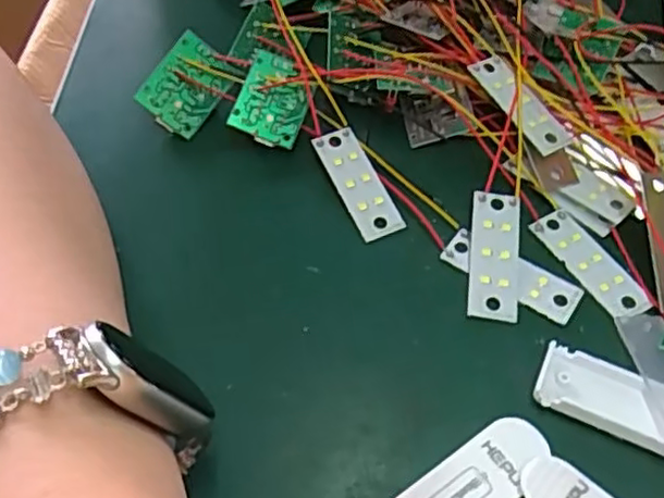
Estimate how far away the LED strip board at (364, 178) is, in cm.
25.5
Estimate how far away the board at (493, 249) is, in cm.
23.6
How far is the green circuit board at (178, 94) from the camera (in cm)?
27.3
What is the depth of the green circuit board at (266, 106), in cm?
26.8
